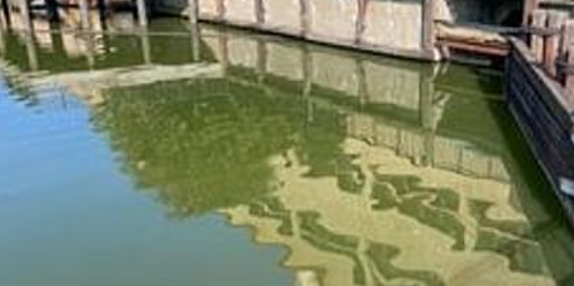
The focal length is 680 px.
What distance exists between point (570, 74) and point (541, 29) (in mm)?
2806

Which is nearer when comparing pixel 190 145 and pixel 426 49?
pixel 190 145

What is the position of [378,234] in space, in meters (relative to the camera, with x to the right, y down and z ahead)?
(1.10, 1.10, 8.22)

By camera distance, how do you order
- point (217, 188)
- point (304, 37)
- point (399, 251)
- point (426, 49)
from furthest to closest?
point (304, 37) > point (426, 49) > point (217, 188) > point (399, 251)

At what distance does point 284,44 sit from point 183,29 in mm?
5027

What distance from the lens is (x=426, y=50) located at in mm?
15564

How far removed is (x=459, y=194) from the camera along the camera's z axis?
9.17 meters

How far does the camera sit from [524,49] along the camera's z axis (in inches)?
481

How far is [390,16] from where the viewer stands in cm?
1629

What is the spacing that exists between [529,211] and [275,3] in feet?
43.6

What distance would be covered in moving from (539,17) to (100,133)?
27.5ft

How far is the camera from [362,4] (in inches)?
662

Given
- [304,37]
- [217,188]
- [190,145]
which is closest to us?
[217,188]

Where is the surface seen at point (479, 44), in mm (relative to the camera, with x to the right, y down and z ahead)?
(4180, -2132, 14474)

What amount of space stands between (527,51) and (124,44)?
42.5ft

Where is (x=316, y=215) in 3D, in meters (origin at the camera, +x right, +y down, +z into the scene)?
(0.39, 0.95, 8.95)

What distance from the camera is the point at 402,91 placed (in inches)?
564

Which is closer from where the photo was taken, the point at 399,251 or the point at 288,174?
the point at 399,251

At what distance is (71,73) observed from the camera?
697 inches

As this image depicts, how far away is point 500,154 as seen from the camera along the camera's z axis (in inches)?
416

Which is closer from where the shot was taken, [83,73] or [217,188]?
[217,188]

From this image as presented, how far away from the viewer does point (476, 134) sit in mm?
11602

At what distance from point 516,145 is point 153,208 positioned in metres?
5.70
